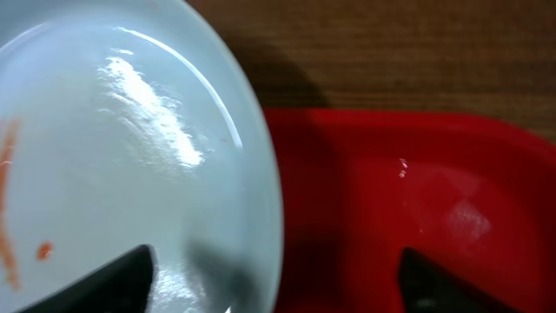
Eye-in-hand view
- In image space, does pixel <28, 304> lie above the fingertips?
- No.
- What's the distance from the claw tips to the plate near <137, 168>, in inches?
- ~3 in.
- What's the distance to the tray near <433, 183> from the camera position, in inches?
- ~4 in.
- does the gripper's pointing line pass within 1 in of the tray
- No.
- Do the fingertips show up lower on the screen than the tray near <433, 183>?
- Yes.
